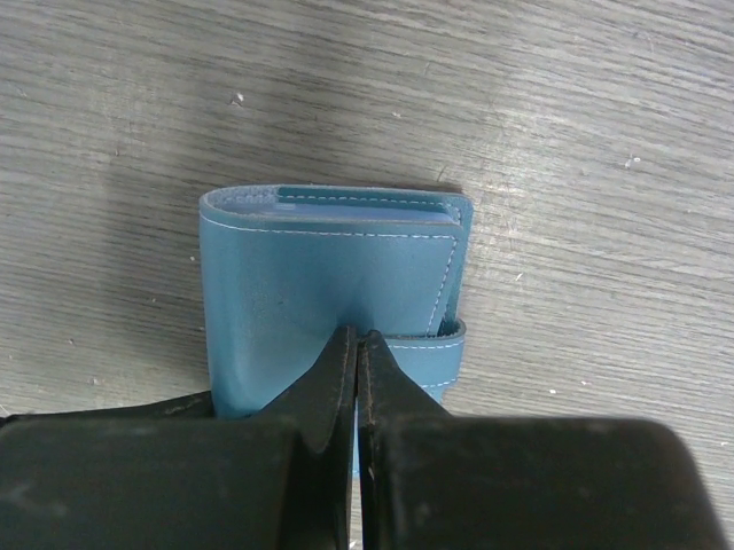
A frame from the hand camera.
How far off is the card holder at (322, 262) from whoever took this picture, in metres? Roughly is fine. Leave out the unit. 0.14
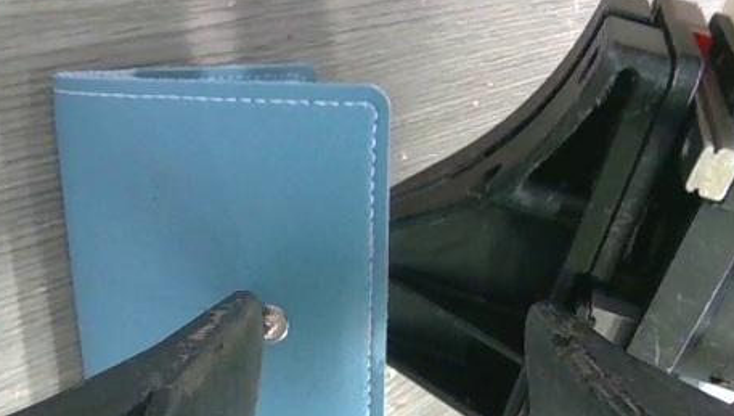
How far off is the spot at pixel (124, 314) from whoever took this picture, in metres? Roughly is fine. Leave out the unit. 0.16
